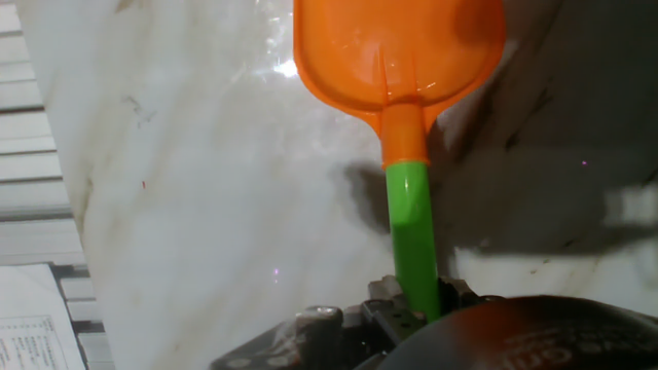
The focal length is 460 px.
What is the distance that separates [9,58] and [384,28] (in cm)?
24.5

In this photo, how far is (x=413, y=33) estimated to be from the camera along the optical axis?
0.191 m

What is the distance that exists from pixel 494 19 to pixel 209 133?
0.590 ft

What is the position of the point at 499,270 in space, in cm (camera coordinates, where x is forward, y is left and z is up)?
(30.2, -10.5, -5.4)

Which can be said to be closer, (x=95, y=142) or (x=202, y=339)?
(x=95, y=142)

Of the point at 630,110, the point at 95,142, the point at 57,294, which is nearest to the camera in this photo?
the point at 630,110

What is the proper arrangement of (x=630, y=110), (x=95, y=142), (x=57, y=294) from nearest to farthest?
(x=630, y=110)
(x=95, y=142)
(x=57, y=294)

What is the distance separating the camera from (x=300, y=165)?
293 mm

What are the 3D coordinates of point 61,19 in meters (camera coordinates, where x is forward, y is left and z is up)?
(0.279, 0.164, 0.101)

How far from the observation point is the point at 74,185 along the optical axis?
1.020 ft

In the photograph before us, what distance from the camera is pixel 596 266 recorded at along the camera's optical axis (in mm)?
295

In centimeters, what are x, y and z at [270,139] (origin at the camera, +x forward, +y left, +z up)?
(29.0, 4.1, 3.0)

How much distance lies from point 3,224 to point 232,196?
0.550 ft

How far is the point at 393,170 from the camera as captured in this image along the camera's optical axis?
0.612 feet

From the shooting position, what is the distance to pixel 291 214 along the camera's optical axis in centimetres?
30.3

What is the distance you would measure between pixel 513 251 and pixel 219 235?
192mm

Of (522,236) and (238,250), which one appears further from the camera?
(238,250)

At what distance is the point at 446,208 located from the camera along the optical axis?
0.292 m

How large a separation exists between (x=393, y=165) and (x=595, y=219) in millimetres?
171

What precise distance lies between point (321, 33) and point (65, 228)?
0.239m

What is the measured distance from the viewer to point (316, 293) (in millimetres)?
319

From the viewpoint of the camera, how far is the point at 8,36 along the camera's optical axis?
0.286m

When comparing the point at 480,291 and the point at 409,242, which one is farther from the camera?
the point at 480,291
